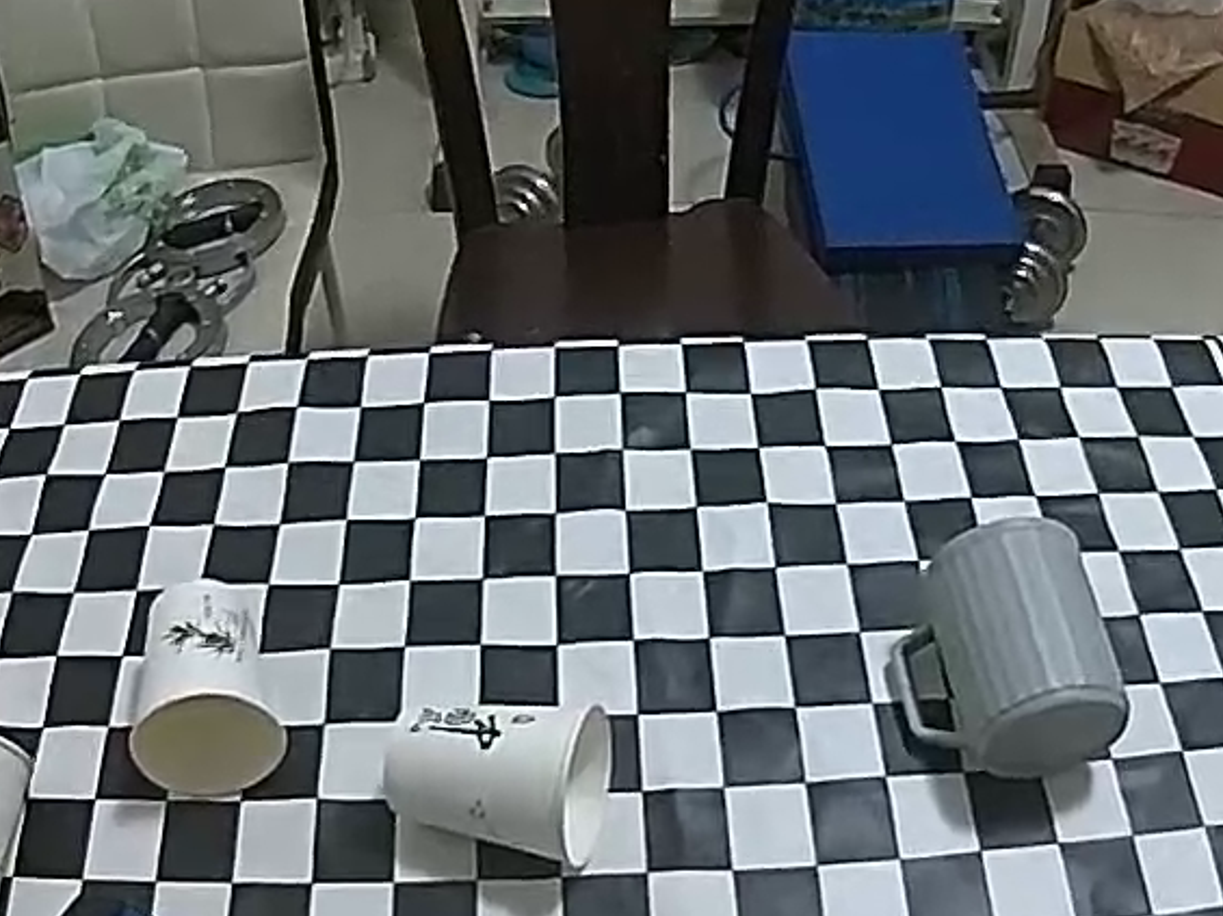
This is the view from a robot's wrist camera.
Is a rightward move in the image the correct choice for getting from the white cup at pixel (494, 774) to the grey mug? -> yes
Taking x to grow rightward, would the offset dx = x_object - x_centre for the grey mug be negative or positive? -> positive
